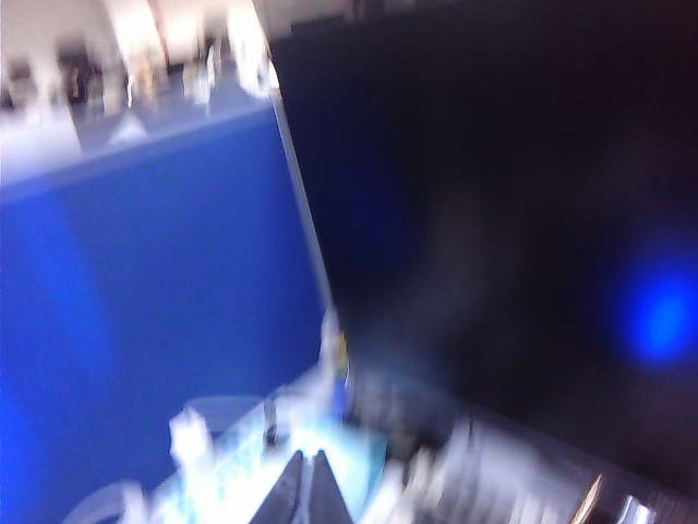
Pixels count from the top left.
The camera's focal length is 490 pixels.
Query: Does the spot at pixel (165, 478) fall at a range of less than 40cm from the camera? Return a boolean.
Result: false
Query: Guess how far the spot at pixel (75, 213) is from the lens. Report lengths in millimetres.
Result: Measured from the camera, the spot at pixel (75, 213) is 517mm away.
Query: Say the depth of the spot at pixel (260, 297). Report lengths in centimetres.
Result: Seen from the camera, the spot at pixel (260, 297) lies at a depth of 70.3cm.
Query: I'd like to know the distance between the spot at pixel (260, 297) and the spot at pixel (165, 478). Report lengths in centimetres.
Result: The 3D distance between the spot at pixel (260, 297) and the spot at pixel (165, 478) comes to 26.2cm.
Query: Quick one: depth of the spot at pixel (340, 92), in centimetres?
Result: In camera coordinates, the spot at pixel (340, 92) has a depth of 37.4cm.
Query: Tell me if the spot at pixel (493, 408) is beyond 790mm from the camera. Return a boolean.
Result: false
